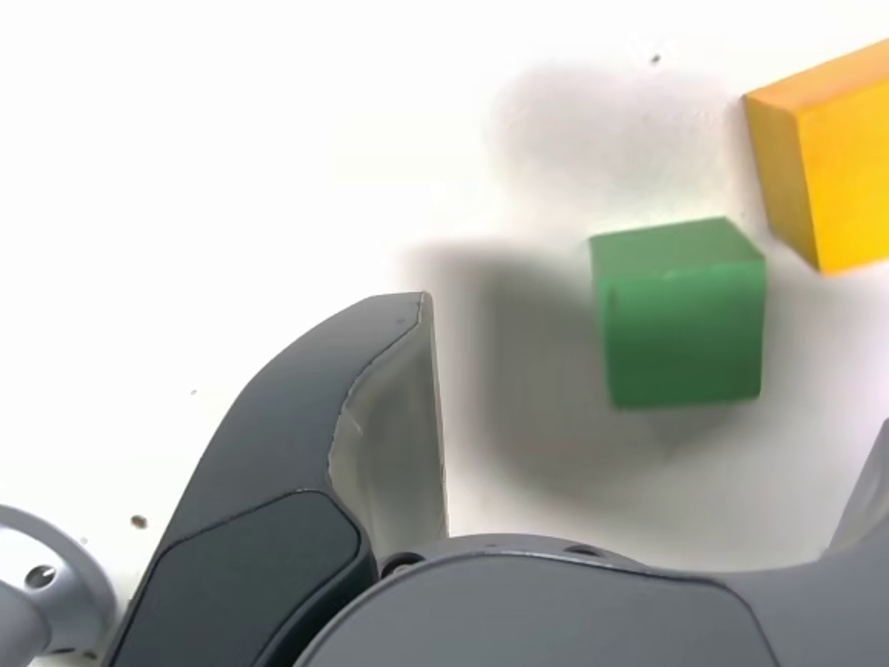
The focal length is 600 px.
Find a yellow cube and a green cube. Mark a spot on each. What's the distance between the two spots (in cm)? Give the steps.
Yellow cube: pixel (835, 129), depth ≈ 12.8 cm
Green cube: pixel (679, 288), depth ≈ 14.8 cm
Offset in the image plane ≈ 4.1 cm
Depth offset = 14.8 - 12.8 = 2.0 cm
Total distance = √(offset in the image plane² + depth offset²) = √(4.1² + 2.0²) = 4.6 cm
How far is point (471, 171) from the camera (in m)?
0.184
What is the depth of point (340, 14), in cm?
17.0
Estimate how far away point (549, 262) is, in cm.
19.3
